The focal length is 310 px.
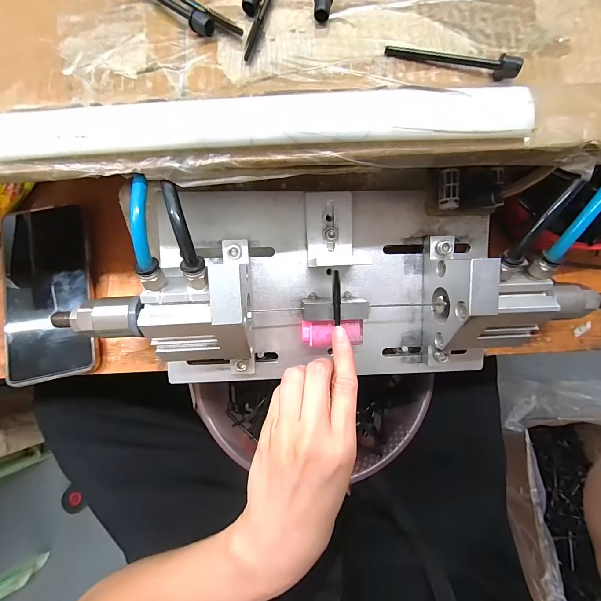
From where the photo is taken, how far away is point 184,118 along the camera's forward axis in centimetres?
16.3

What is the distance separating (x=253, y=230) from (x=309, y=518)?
0.667 feet

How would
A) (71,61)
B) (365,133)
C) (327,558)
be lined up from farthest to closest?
(327,558) > (71,61) > (365,133)

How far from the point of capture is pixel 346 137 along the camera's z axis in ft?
0.539

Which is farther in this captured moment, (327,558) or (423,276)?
(327,558)

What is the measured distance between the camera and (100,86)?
180mm

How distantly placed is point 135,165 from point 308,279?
0.470ft

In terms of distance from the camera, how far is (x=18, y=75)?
18.4 centimetres

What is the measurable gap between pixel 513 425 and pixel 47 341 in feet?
2.277

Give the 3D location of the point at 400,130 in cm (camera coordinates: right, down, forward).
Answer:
(5.3, -9.0, 16.3)

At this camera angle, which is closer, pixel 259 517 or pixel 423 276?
pixel 259 517

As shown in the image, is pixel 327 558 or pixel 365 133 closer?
pixel 365 133

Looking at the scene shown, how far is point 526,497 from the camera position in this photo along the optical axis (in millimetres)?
522

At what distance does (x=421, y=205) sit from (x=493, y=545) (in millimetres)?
401

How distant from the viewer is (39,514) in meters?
0.973

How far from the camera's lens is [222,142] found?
0.537 feet

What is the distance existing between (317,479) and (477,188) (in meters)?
0.241

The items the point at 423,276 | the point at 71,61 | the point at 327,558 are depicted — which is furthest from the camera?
the point at 327,558

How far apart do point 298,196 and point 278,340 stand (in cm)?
12.0

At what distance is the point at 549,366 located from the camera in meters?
0.636

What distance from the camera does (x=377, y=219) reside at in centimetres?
25.7

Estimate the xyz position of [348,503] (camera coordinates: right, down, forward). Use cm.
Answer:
(5.9, 24.9, 37.7)

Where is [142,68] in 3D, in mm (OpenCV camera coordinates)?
(-94, -137, 182)
